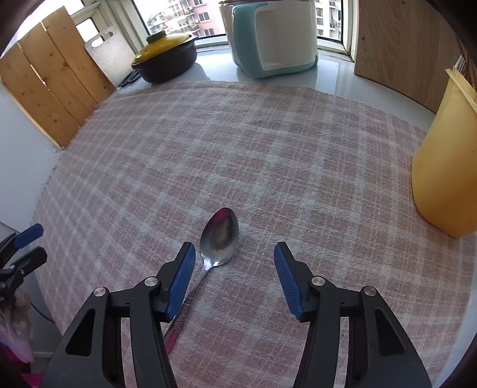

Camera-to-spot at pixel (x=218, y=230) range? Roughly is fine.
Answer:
15 cm.
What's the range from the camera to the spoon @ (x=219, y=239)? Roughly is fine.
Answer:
14 cm.
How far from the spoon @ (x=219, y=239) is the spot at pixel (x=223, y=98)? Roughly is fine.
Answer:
21 cm.
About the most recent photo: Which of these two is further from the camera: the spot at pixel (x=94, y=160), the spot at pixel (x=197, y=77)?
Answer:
The spot at pixel (x=197, y=77).
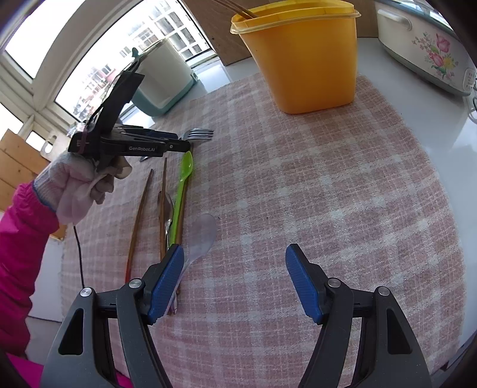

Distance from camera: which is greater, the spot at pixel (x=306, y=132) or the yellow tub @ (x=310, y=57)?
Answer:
The spot at pixel (x=306, y=132).
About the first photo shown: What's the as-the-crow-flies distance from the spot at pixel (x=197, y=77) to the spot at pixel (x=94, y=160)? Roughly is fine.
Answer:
26 cm.
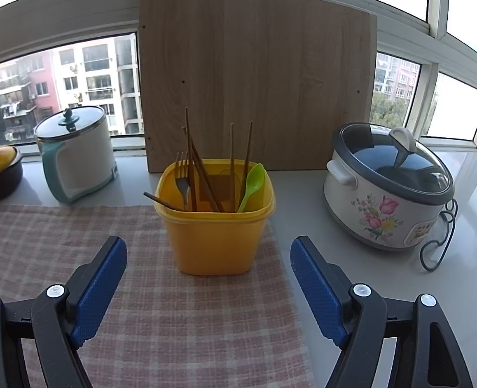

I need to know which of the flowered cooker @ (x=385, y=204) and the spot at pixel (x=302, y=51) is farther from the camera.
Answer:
The spot at pixel (x=302, y=51).
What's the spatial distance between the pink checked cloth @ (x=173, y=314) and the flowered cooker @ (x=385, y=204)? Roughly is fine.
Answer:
35 cm.
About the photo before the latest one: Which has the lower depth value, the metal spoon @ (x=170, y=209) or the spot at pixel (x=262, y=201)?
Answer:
The spot at pixel (x=262, y=201).
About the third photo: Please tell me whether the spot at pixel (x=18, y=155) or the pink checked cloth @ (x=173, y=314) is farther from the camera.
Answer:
The spot at pixel (x=18, y=155).
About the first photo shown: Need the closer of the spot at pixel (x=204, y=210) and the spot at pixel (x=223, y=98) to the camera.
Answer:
The spot at pixel (x=204, y=210).
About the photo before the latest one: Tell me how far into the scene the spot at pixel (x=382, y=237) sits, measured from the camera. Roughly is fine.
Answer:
13 cm.
